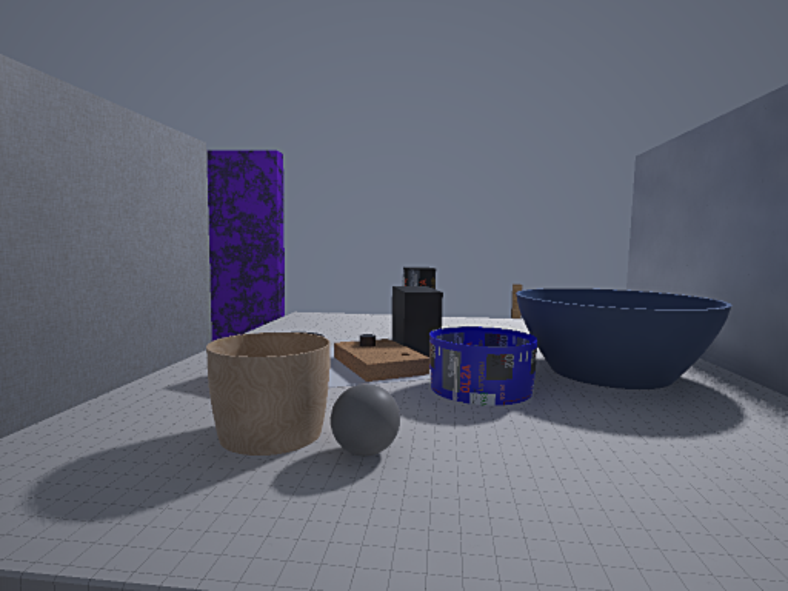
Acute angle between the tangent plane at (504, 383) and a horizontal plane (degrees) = 87
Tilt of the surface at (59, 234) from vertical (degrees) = 0
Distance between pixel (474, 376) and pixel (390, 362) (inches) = 5.1
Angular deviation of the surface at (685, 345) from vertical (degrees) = 26
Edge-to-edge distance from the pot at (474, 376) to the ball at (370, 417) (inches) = 5.0
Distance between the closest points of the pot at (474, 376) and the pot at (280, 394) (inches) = 5.5
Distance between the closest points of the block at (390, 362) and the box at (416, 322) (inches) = 0.3
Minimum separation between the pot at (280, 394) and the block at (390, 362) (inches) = 5.0
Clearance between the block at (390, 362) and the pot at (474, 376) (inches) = 0.8
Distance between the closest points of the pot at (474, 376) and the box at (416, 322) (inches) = 3.9
